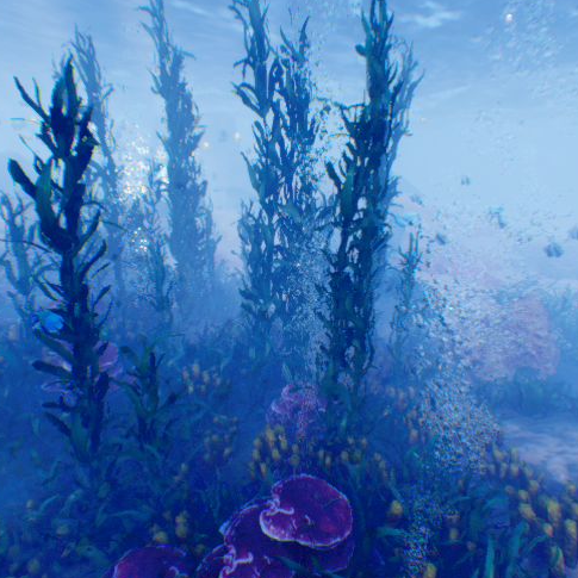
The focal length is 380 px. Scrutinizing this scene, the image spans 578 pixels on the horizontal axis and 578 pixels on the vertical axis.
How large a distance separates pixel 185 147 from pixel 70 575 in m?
9.27

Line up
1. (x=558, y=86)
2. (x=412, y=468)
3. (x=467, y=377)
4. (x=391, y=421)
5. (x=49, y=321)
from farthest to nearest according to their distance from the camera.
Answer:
(x=558, y=86), (x=467, y=377), (x=391, y=421), (x=412, y=468), (x=49, y=321)

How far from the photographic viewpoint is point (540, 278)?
902 inches

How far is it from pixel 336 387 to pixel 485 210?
28.9ft

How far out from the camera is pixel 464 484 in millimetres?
5629

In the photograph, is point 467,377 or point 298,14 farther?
point 298,14

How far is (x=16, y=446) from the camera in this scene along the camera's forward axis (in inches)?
261

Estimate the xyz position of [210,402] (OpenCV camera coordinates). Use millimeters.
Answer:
(-1678, 2427, 8163)

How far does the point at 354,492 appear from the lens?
17.6 ft

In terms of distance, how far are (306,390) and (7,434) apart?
5539mm

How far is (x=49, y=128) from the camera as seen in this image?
3878 millimetres

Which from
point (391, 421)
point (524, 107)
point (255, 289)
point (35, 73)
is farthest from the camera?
point (524, 107)

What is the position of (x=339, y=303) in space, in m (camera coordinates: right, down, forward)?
(0.77, 0.22, 5.84)

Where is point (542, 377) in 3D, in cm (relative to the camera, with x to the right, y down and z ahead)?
(767, 267, 1149)

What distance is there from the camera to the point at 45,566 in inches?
218

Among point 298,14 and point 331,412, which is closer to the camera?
point 331,412

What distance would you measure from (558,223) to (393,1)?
4975 centimetres

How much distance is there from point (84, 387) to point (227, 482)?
312 centimetres

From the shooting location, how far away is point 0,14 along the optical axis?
20283 millimetres

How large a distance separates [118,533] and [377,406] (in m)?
4.88

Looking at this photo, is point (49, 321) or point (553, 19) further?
point (553, 19)

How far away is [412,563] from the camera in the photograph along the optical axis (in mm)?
4514

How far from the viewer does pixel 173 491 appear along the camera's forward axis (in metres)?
6.13
